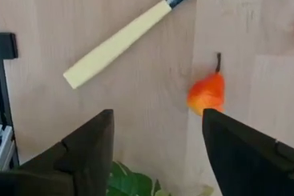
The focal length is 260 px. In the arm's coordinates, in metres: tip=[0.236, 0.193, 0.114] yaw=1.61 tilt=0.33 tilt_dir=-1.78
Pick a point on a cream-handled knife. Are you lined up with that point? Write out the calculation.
Cream-handled knife: pixel (156, 14)
Spot straight below the gripper: (188, 61)
Gap right in the image: about -0.025 m
Gap up in the image: about 0.039 m
Image right, in the arm's axes = (cos(yaw), sin(yaw)) = (cos(1.61), sin(1.61)) = (-0.039, 0.999)
Image up, in the arm's axes = (-sin(yaw), cos(yaw)) = (-0.999, -0.039)
Move = gap right * image right + gap up * image up = -0.025 * (-0.039, 0.999) + 0.039 * (-0.999, -0.039) = (-0.038, -0.026) m
Target = tip + move = (0.236, 0.193) + (-0.038, -0.026) = (0.198, 0.167) m
Distance to move = sqrt((-0.038)^2 + (-0.026)^2) = 0.046 m
Lined up (within 0.02 m)? 0.046 >= 0.02, so no
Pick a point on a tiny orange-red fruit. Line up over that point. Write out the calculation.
Tiny orange-red fruit: pixel (206, 94)
Spot straight below the gripper: (188, 61)
Gap right in the image: about 0.016 m
Gap up in the image: about -0.019 m
Image right, in the arm's axes = (cos(yaw), sin(yaw)) = (cos(1.61), sin(1.61)) = (-0.039, 0.999)
Image up, in the arm's axes = (-sin(yaw), cos(yaw)) = (-0.999, -0.039)
Move = gap right * image right + gap up * image up = 0.016 * (-0.039, 0.999) + (-0.019) * (-0.999, -0.039) = (0.018, 0.017) m
Target = tip + move = (0.236, 0.193) + (0.018, 0.017) = (0.254, 0.210) m
Distance to move = sqrt(0.018^2 + 0.017^2) = 0.025 m
Already lined up (within 0.02 m)? 0.025 >= 0.02, so no
